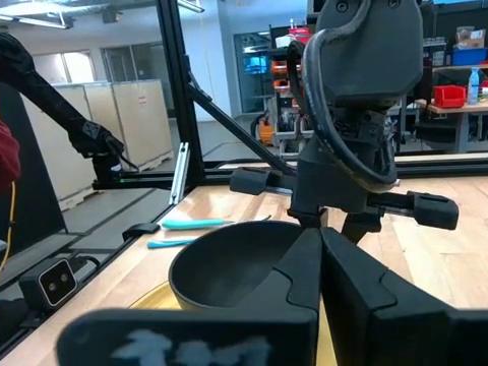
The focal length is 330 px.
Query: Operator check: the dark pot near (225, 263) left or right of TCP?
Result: left
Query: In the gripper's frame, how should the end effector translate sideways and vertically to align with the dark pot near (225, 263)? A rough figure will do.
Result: left by 0.08m; down by 0.15m
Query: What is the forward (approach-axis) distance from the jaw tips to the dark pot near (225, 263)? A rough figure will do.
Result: 0.20m
